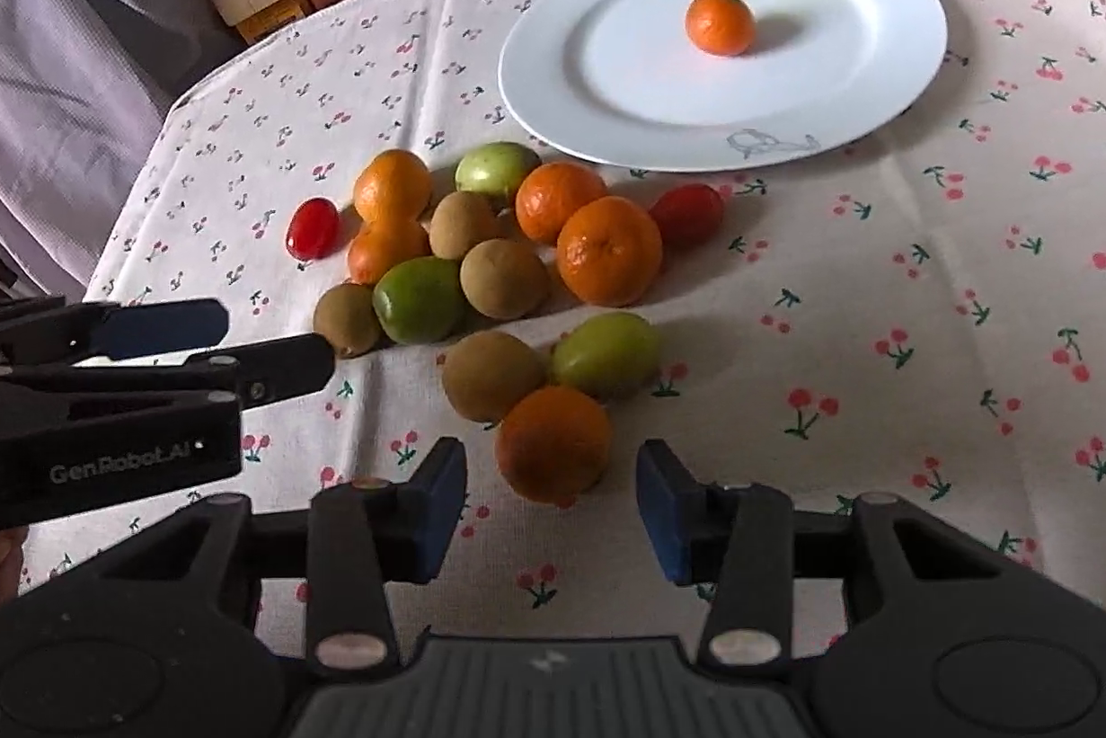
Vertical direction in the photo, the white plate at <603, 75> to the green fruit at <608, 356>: down.
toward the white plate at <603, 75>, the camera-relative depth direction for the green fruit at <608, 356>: farther
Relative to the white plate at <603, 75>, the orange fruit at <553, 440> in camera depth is closer.
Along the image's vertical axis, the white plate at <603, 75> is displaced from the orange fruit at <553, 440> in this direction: up.
